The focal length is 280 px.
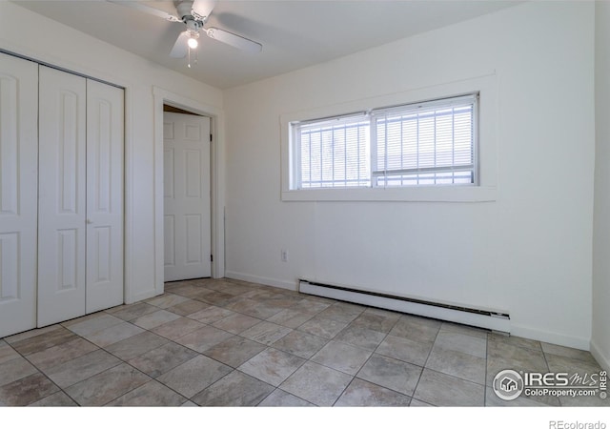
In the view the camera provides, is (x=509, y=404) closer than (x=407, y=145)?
Yes

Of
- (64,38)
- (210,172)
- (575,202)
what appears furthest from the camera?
(210,172)

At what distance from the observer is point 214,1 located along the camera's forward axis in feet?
6.01

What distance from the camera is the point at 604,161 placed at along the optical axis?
1.80 metres

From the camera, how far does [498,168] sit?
7.34 ft

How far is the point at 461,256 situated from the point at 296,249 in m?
1.72

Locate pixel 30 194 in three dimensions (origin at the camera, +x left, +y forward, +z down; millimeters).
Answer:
(2242, 2262, -167)

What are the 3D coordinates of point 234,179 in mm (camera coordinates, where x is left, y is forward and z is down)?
(957, 3789, -475)

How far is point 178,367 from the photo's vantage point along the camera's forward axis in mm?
1747

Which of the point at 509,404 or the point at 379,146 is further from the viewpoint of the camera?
the point at 379,146

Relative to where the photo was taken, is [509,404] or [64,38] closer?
[509,404]

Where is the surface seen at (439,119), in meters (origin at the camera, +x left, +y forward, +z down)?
(-1.24, 2.54, -0.87)

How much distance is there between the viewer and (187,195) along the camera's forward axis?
12.4 feet

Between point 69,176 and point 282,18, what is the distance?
2.33 m

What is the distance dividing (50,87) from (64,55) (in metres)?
0.31

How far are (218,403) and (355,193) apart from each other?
213 cm

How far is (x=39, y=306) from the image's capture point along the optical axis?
7.60 feet

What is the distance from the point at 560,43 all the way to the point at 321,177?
2217mm

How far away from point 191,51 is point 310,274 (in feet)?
8.80

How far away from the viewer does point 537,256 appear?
83.9 inches

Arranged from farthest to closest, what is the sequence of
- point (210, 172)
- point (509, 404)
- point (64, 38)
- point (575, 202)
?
point (210, 172)
point (64, 38)
point (575, 202)
point (509, 404)

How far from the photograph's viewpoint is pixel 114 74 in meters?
2.74

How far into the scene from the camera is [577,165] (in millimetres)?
1994
